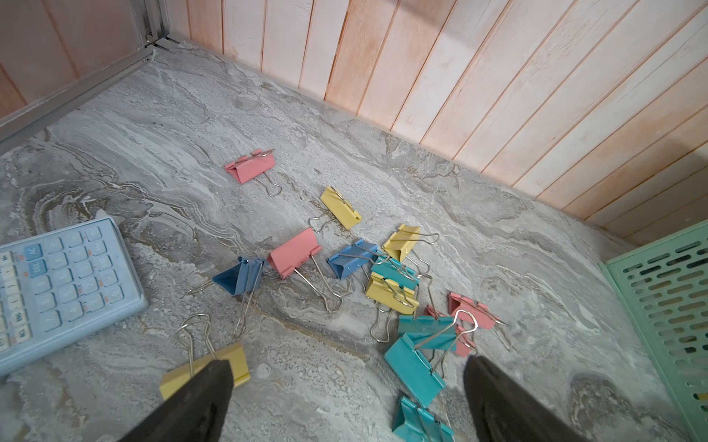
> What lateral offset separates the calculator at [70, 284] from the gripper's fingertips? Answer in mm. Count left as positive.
187
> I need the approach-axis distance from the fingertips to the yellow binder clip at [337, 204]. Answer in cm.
20.5
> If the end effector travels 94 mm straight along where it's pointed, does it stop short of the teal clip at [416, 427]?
Nope.
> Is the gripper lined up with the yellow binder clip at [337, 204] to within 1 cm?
Nope.
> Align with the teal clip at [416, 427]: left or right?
right
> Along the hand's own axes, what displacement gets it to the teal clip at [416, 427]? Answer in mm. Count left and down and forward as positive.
(-53, 125, 41)
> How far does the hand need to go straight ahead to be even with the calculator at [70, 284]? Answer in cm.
7.0
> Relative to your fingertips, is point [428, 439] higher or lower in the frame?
Lower.
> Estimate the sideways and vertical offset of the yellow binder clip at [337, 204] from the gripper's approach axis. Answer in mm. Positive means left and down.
(12, 22)
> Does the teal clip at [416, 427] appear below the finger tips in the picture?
Yep.
